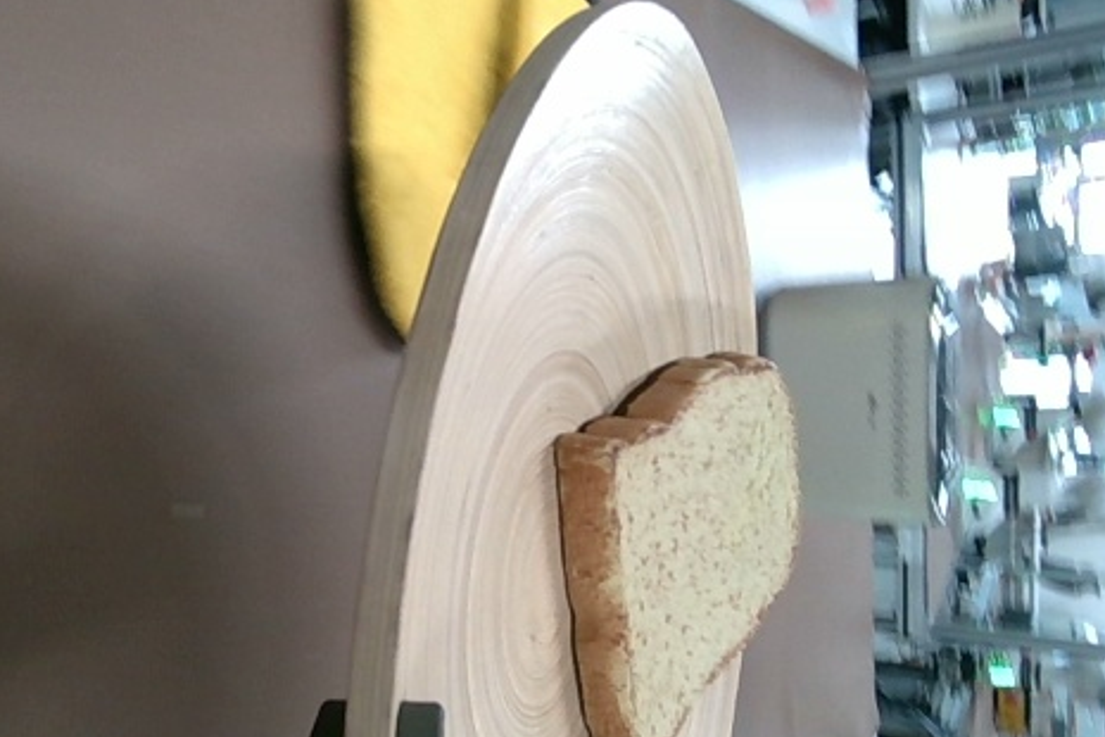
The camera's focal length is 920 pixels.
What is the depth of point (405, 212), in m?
0.450
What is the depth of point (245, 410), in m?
0.389
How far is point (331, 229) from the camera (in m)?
0.430
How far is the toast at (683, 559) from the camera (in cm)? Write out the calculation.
Real size ≈ 11.3 cm
Endpoints: (668, 365), (695, 702)
Size in pixels = √((695 − 668)² + (702 − 365)²) = 338 px
Distance from the camera = focal length × real size ÷ size in pixels = 920 × 11.3 ÷ 338 = 30.8 cm
